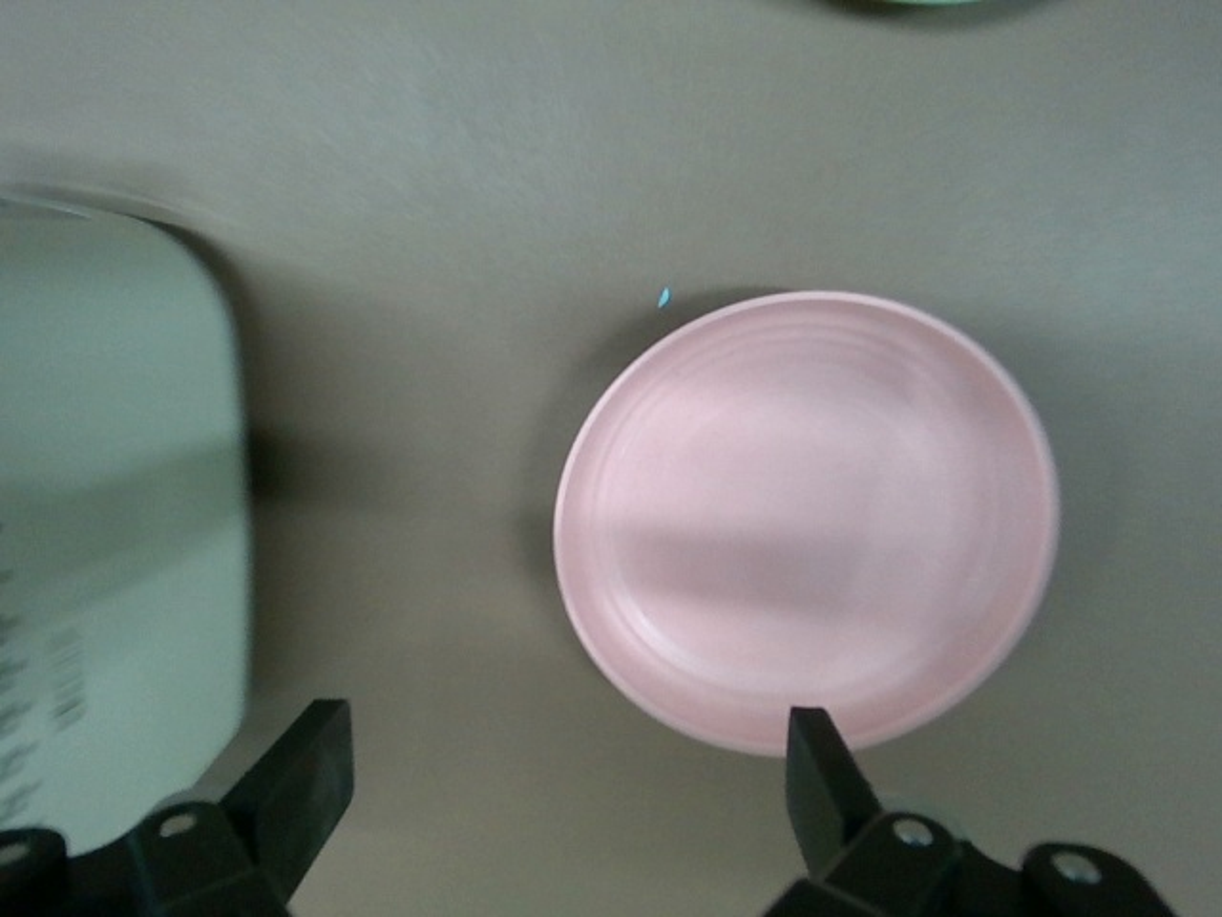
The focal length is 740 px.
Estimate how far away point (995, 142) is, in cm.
27.4
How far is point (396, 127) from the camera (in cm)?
27.9
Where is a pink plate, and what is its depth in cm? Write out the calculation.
Location: (804, 520)
Endpoints: (554, 524), (1058, 524)
Size in pixels = 1058 - 554 = 504 px
Real size: about 20.4 cm
Distance = focal length * real size / size in pixels = 740 * 20.4 / 504 = 30.0 cm
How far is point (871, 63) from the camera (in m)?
0.27
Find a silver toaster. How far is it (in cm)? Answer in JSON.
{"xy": [107, 516], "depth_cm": 22.3}
